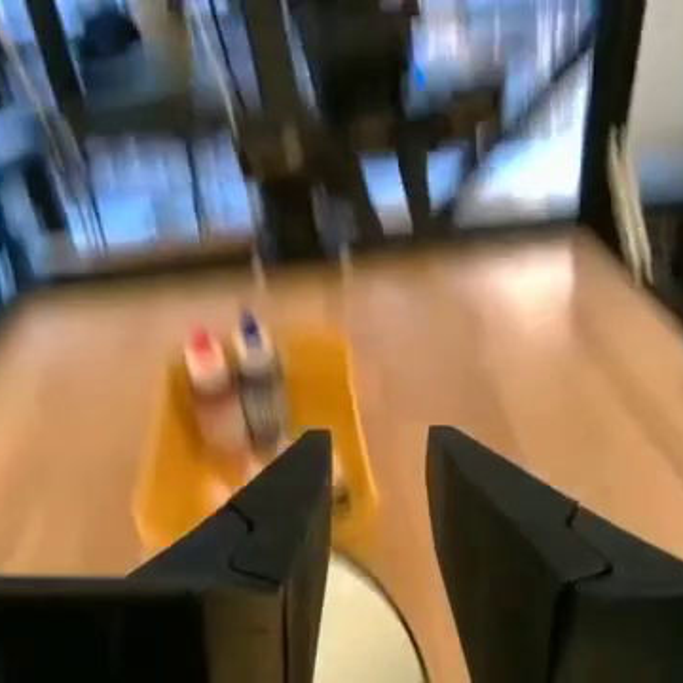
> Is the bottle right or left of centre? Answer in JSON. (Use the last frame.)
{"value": "left"}
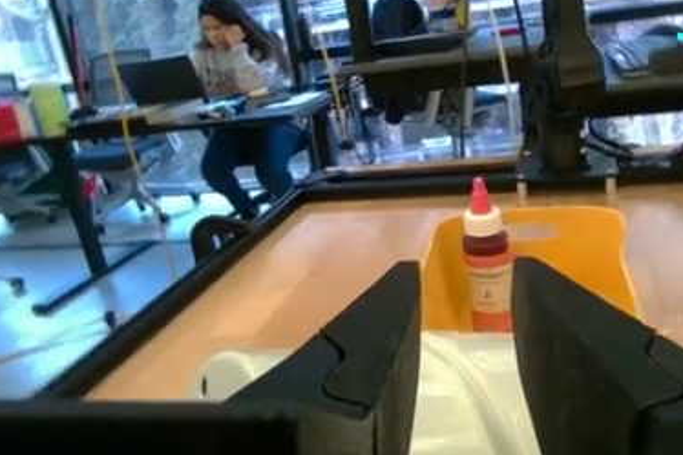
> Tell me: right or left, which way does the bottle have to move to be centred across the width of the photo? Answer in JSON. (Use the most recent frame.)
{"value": "left"}
